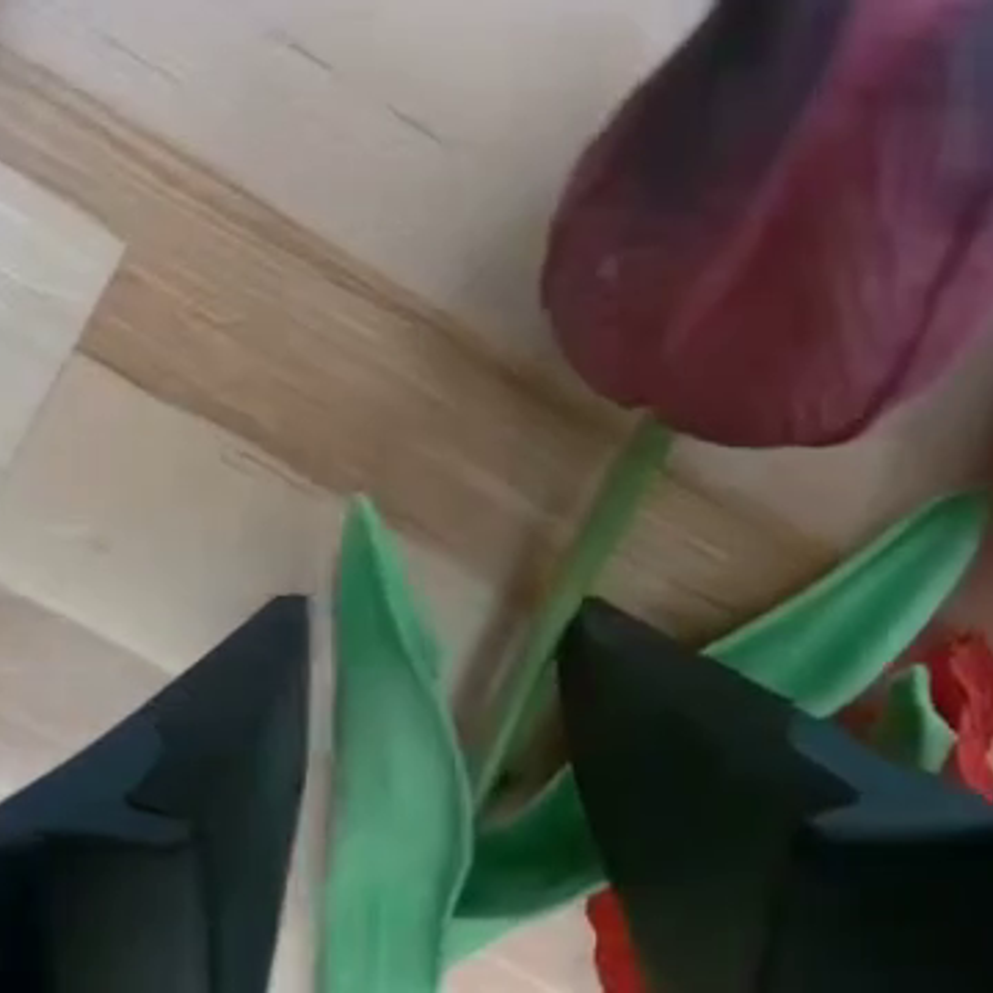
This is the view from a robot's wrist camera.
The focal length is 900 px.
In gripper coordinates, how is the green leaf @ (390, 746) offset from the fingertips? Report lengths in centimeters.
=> Move 0.8cm to the left, 1.1cm down and 0.7cm back.
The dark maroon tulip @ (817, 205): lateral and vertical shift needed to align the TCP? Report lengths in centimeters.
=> Shift it 2.3cm to the right and 5.2cm up.
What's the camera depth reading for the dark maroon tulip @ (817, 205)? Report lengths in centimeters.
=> That's 6.7cm.
